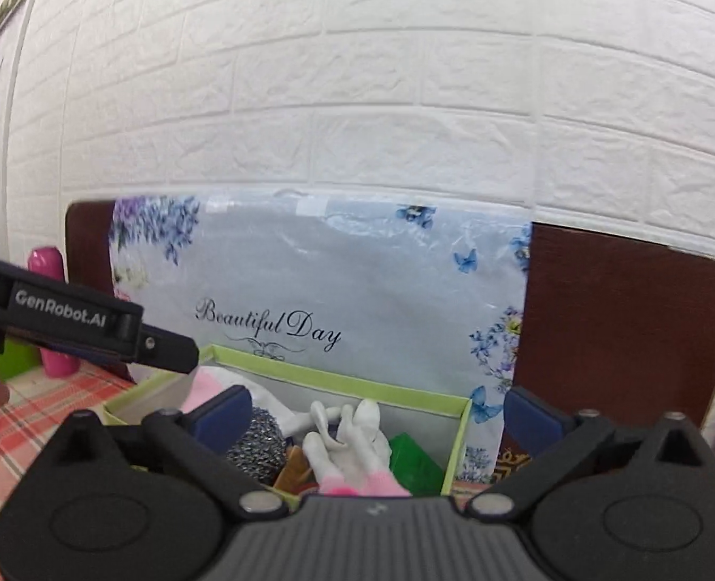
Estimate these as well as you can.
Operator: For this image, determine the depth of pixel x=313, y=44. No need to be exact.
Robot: 33 cm
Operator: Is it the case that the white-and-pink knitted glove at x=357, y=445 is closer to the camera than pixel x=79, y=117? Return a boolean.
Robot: true
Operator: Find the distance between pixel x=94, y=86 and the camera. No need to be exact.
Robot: 44 cm
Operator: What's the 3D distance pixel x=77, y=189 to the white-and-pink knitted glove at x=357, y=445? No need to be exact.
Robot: 56 cm
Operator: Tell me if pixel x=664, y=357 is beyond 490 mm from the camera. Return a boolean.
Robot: false
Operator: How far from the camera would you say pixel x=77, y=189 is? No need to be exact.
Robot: 49 cm
